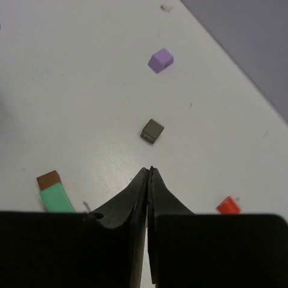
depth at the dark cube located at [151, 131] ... 0.41 meters
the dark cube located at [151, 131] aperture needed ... 0.03 meters
